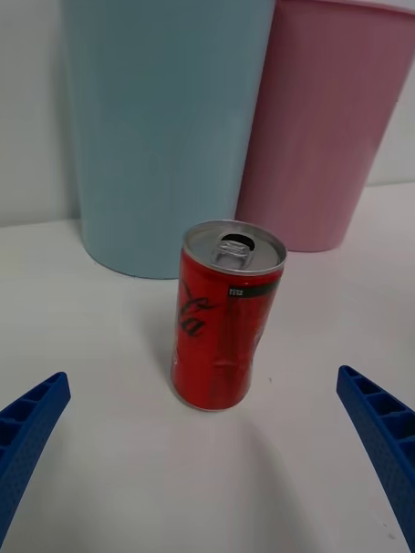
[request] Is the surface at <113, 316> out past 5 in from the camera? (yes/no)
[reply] yes
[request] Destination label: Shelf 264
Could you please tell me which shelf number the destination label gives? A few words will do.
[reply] Shelf 264
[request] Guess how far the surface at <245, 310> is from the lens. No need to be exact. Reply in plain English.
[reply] About 7 in from the camera.
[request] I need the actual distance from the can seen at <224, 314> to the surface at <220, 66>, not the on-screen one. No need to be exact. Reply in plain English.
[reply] Roughly 7 in in a straight line.
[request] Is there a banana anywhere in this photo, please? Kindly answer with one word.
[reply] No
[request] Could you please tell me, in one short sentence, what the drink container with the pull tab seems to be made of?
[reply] It seems to be made of metal.
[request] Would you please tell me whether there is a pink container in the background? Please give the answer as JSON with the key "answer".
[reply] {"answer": "yes"}
